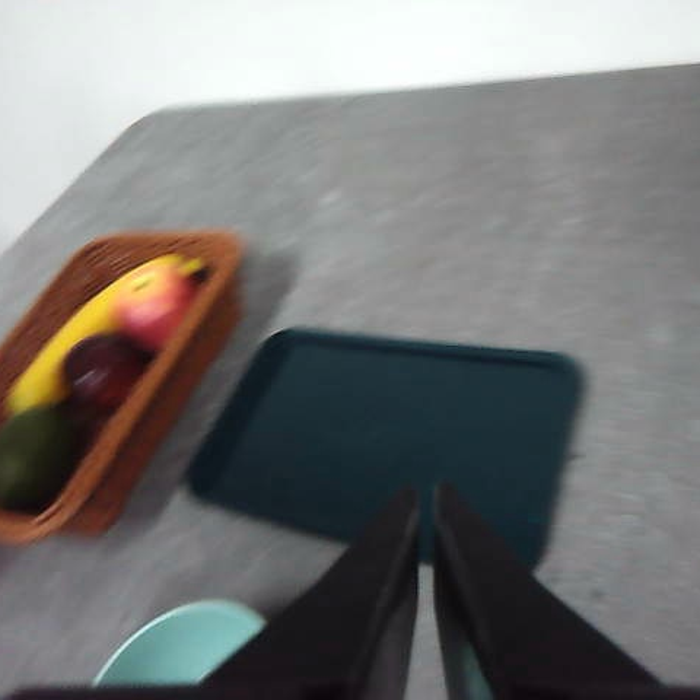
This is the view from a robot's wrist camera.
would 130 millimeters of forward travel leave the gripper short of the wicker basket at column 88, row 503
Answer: Yes
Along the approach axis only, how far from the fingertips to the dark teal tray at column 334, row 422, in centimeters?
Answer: 32.5 centimeters
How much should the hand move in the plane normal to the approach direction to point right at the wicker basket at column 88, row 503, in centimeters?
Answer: Left 22.9 centimeters / down 19.1 centimeters
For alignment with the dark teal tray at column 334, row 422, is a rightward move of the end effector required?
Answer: No
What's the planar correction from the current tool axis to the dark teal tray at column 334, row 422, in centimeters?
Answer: Left 6.5 centimeters / down 15.3 centimeters
